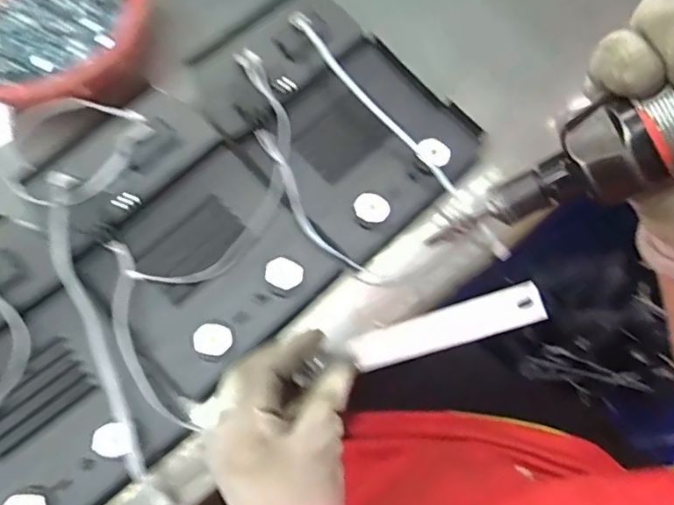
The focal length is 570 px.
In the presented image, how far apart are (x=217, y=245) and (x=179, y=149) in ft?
0.281

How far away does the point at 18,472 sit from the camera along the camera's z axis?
0.410 m

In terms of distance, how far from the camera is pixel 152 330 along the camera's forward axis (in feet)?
1.406

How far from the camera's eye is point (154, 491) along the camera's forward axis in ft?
1.275

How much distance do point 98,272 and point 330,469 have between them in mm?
229

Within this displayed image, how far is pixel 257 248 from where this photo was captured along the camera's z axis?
0.443m

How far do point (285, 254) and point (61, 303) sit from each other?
0.170m

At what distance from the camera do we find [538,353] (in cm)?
101.0

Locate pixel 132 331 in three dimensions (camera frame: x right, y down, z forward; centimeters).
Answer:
(-14.9, 5.8, 42.4)

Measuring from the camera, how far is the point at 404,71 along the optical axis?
1.581 feet

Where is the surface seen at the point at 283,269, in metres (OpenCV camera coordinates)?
(-0.040, 0.013, 0.427)

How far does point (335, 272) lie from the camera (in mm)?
439

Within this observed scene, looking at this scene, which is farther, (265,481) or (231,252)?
(231,252)

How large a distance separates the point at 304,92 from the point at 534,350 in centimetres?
71.2

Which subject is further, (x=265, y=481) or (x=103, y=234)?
(x=103, y=234)

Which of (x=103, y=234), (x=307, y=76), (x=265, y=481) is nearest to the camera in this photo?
(x=265, y=481)

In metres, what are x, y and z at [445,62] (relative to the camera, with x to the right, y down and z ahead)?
(0.093, -0.162, 0.485)

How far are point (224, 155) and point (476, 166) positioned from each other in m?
0.209

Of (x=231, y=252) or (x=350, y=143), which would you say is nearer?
(x=231, y=252)

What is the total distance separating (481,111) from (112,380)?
1.172ft

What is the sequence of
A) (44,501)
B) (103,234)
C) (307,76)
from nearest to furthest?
(44,501) → (103,234) → (307,76)

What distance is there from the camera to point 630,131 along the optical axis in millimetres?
198

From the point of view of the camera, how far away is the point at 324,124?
0.515 meters
